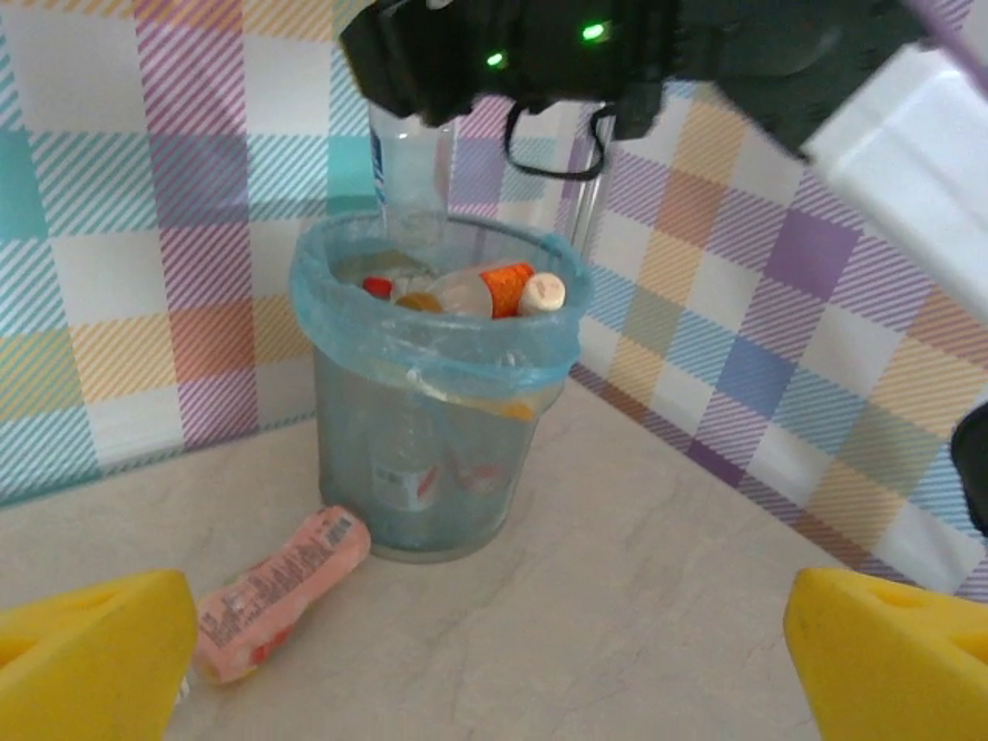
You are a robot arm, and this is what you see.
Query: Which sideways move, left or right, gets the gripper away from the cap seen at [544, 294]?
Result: left
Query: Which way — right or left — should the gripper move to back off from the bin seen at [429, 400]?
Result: right
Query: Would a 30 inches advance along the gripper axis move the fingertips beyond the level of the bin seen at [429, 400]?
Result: yep
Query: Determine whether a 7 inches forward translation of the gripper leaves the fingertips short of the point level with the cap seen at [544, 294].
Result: yep
